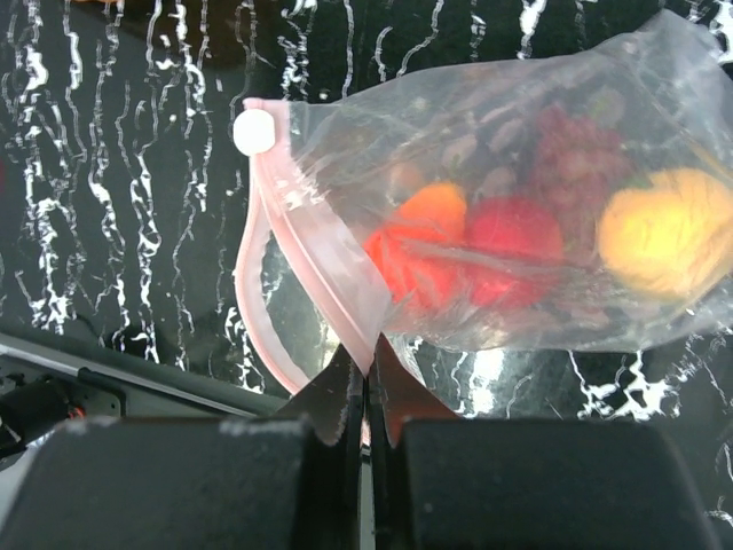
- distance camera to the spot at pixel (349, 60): 14.3 inches
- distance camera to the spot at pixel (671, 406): 13.6 inches
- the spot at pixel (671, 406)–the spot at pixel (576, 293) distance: 4.5 inches
